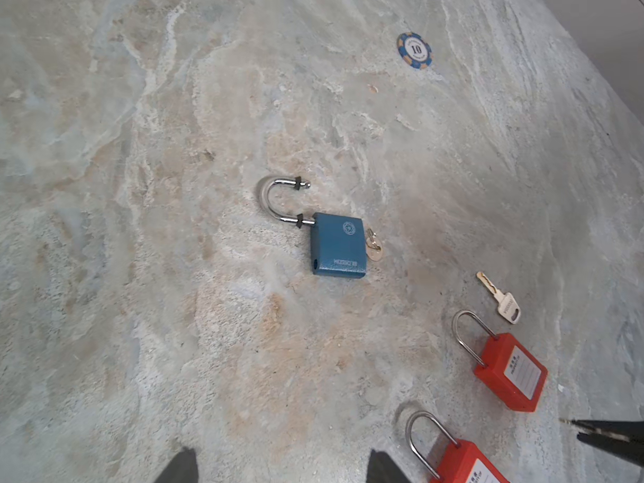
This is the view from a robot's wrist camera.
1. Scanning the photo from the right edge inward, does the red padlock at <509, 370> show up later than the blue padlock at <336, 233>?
no
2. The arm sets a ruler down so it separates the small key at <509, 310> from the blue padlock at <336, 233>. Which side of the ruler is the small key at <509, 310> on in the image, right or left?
right
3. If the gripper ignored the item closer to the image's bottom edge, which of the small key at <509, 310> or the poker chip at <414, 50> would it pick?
the poker chip
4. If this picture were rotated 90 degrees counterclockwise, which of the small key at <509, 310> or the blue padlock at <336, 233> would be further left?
the blue padlock
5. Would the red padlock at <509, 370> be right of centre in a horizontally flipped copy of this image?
no
